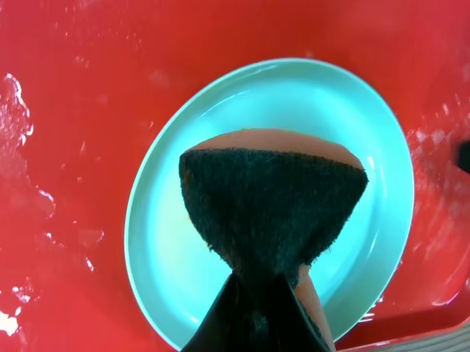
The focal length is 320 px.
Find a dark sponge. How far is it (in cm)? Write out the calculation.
Location: (271, 199)
Edges: (263, 289), (275, 152)
Apparent size = sqrt((275 - 263)**2 + (289 - 152)**2) = 138 px
Actual size ~ 3.4 cm
Depth = focal length * actual size / apparent size = 320 * 3.4 / 138 = 7.9 cm
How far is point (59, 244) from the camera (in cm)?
15.6
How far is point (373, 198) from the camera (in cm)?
22.5
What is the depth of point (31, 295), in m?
0.15
